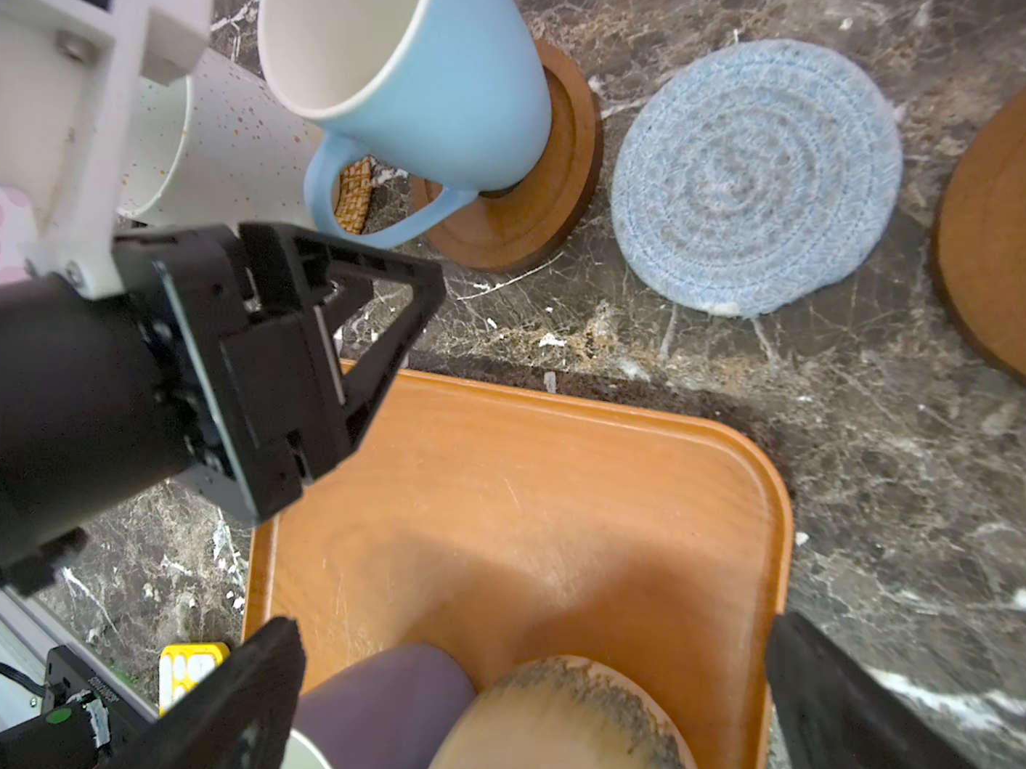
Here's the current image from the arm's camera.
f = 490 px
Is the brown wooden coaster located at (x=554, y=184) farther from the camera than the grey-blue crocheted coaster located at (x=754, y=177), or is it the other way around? brown wooden coaster
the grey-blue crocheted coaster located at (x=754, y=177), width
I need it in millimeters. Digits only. 110
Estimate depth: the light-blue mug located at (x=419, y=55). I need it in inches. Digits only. 6
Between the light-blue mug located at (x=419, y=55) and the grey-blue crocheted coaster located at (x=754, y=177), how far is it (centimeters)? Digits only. 13
